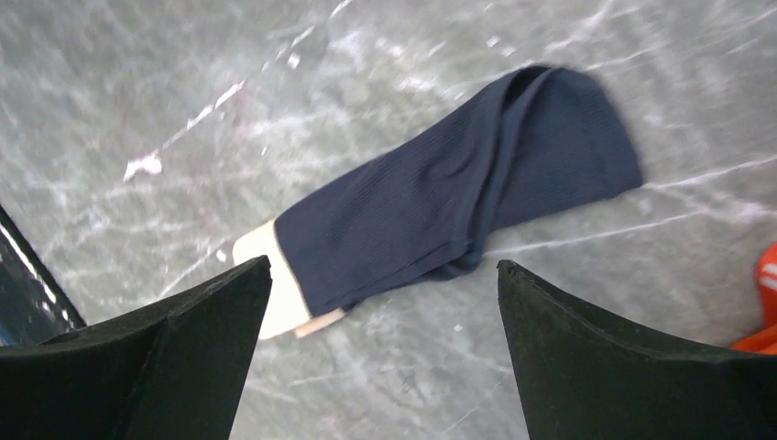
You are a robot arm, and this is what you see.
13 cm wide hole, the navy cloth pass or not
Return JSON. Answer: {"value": true}
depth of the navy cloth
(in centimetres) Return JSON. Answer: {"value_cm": 22.3}
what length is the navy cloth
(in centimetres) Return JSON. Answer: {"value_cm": 20.4}
